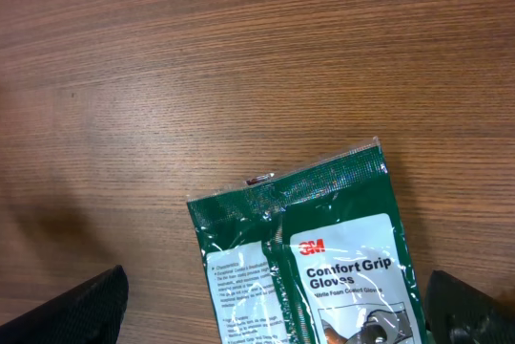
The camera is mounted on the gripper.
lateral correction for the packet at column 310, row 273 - right
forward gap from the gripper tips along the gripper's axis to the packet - 7.1 cm
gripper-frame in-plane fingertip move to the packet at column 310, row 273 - right: 2.0 cm, down: 6.1 cm
